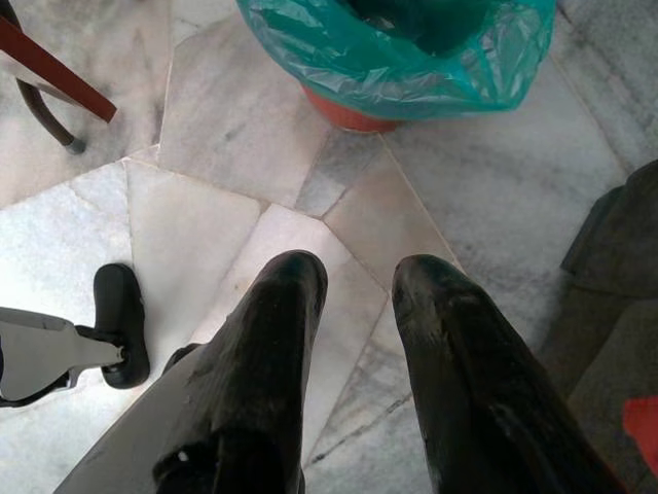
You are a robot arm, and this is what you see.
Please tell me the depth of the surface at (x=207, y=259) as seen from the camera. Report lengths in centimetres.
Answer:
It's 63.6 centimetres away.
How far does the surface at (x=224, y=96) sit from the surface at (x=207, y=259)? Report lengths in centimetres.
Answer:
I get 25.5 centimetres.
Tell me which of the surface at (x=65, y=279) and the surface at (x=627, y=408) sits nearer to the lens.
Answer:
Pretty sure it's the surface at (x=627, y=408).
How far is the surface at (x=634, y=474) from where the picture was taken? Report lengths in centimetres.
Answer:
The depth is 28.1 centimetres.
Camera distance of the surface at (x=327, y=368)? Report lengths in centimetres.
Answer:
Approximately 63.2 centimetres.
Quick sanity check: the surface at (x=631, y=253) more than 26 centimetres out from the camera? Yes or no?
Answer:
Yes
